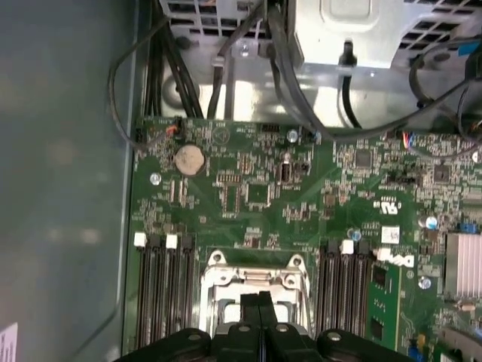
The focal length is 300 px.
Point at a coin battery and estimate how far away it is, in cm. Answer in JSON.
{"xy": [189, 159], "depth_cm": 20.4}
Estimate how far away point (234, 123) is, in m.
0.21
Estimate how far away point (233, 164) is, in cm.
21.1
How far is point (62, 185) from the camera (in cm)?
13.0
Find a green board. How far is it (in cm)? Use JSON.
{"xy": [248, 157], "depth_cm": 21.1}
